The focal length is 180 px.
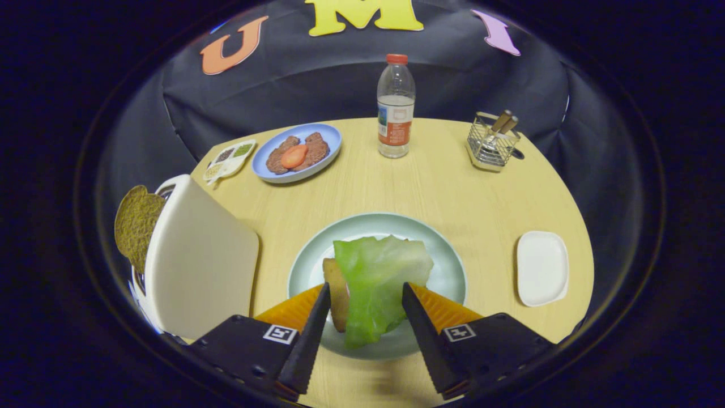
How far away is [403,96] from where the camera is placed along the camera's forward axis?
23.2 cm

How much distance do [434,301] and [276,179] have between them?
12.68 inches

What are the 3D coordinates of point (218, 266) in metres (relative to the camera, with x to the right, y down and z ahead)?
(-0.167, 0.075, 0.140)

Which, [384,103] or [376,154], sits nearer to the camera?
[384,103]

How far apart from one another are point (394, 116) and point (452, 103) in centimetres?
45.2

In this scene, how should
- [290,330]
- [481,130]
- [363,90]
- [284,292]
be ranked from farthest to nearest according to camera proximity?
[363,90] > [481,130] > [284,292] > [290,330]

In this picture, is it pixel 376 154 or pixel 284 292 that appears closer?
pixel 284 292

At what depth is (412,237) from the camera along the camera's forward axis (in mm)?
233

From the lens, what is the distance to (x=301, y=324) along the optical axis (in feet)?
0.249

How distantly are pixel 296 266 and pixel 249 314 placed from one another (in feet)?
0.418

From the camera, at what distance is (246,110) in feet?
1.560

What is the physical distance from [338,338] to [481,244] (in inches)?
9.39

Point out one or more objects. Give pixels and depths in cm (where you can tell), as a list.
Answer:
- white toaster [198,260]
- brown bread slice [338,292]: 17.4 cm
- floppy pale green lettuce leaf [376,283]
- bottle [395,122]: 27.8 cm
- round pale green plate [447,266]: 19.8 cm

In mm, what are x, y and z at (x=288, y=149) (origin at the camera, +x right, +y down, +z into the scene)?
(-186, -154, 376)

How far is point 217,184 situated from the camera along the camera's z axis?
35.2 cm

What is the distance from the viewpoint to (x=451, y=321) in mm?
76

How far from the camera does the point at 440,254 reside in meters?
0.211

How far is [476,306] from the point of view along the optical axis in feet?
0.555
